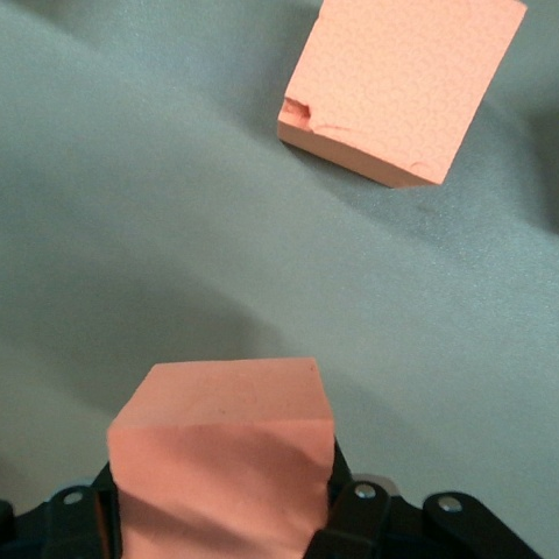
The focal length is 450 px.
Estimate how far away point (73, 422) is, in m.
0.235
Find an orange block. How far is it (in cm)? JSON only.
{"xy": [391, 78], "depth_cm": 14.1}
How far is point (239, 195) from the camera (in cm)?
21.1
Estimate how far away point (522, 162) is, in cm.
20.1
